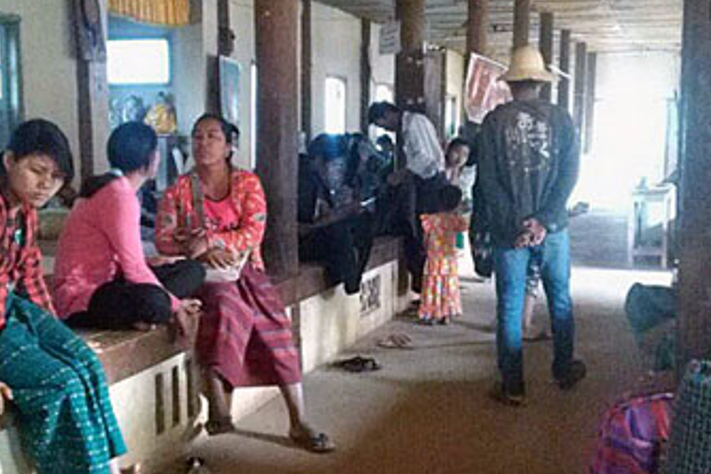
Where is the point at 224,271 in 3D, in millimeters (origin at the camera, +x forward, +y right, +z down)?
(4206, -531, 139)

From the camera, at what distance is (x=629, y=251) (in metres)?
10.0

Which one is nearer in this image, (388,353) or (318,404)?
(318,404)

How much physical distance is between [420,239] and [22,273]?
4.48 meters

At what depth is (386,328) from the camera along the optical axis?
275 inches

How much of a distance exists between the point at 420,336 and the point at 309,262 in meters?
1.07

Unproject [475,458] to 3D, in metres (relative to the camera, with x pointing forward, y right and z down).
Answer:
(4.02, 0.47, 0.86)

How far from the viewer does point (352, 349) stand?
6.22 meters

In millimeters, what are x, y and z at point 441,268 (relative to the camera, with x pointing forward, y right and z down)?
(7161, 591, 222)

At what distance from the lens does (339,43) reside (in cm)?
1627

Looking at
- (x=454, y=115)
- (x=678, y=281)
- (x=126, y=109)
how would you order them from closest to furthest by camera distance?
(x=678, y=281) < (x=126, y=109) < (x=454, y=115)

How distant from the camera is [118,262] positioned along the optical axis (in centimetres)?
381

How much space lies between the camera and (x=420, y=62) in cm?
800

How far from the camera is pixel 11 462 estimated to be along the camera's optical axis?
118 inches

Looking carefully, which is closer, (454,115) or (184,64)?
(184,64)

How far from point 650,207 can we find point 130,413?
29.2 feet

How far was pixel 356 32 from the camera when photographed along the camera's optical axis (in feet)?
55.9

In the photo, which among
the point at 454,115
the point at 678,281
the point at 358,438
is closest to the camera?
the point at 678,281

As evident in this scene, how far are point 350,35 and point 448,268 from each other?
33.4 ft

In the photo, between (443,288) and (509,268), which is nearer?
(509,268)

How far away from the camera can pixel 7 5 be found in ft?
27.4

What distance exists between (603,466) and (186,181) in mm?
2314

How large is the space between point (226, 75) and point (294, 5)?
675 centimetres
